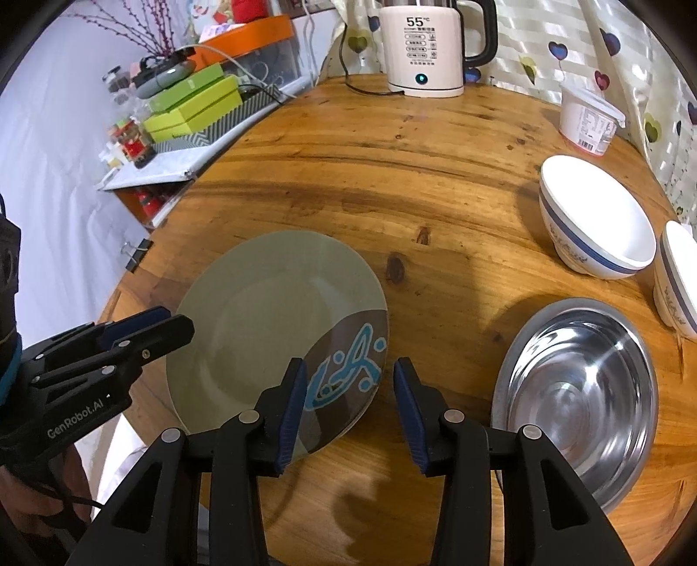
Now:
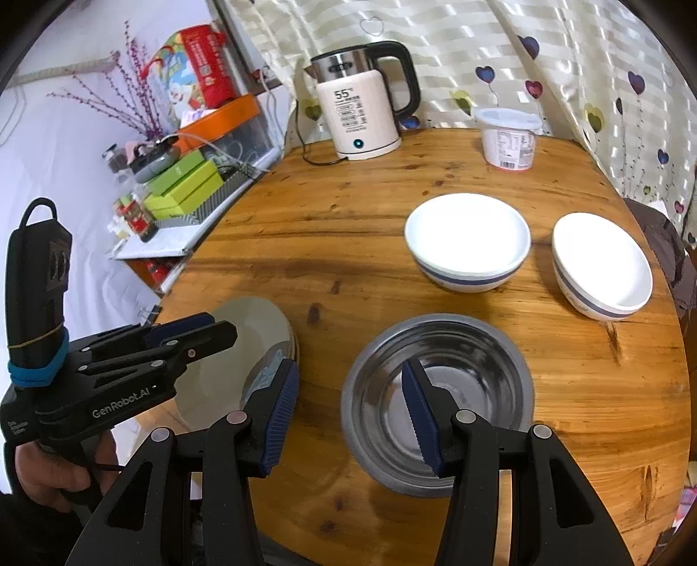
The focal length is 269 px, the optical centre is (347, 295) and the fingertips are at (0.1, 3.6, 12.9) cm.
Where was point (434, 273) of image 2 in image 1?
[581, 243]
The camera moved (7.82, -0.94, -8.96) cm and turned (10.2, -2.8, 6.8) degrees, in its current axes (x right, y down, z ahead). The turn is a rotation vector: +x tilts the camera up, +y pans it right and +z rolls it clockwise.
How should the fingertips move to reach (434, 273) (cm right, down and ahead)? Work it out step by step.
Same point in image 1: (581, 243)
Lens distortion: too large to triangulate
Estimated depth ≈ 19.9 cm
Right of the camera ≈ 6.7 cm
Down from the camera ≈ -1.7 cm
Offset = (right, down, depth) - fingertips = (6.7, -1.7, 19.9) - (0.1, 3.6, 12.9) = (6.6, -5.3, 7.0) cm
Between the fingers? no
